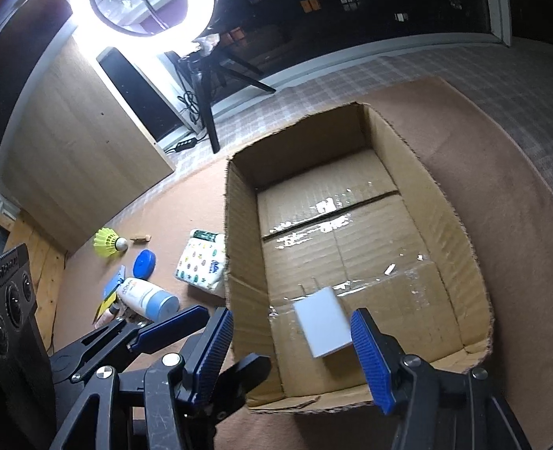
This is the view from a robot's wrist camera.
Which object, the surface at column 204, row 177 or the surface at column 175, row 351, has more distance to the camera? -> the surface at column 204, row 177
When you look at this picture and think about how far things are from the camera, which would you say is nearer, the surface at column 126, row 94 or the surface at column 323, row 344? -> the surface at column 323, row 344
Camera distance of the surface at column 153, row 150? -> 43.9 centimeters
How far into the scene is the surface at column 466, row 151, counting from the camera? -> 21.4 centimeters
